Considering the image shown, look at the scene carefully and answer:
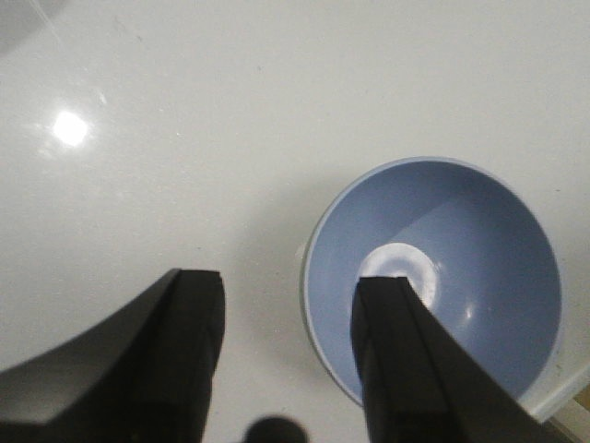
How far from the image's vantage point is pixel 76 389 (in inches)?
2.68

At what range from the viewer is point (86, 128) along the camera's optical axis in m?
0.299

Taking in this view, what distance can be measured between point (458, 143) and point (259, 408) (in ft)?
0.703

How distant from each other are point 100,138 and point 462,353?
0.905 feet

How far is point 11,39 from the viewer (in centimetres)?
30.6

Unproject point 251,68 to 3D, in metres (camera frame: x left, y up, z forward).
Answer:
(0.031, 0.091, 0.312)

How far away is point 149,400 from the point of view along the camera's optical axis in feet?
0.253

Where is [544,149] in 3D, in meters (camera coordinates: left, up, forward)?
(-0.171, 0.036, 0.313)

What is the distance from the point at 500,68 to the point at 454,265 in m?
0.147

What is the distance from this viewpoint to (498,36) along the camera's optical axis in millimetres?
325

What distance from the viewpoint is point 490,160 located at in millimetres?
310

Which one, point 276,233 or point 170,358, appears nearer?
point 170,358

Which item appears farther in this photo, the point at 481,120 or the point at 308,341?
the point at 481,120

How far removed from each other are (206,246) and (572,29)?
303 mm

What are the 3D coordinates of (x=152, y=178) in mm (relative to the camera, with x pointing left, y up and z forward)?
(93, 15, 296)

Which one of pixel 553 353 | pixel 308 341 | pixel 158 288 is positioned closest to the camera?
pixel 158 288

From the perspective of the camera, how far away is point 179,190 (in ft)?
0.968

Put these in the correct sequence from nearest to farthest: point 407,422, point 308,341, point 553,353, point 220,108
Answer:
point 407,422, point 553,353, point 308,341, point 220,108

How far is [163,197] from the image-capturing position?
0.964ft

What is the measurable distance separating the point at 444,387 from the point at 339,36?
0.284m

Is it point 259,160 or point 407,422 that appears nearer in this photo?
point 407,422

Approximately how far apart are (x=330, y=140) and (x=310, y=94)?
0.116 feet

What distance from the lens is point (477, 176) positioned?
23.2 centimetres
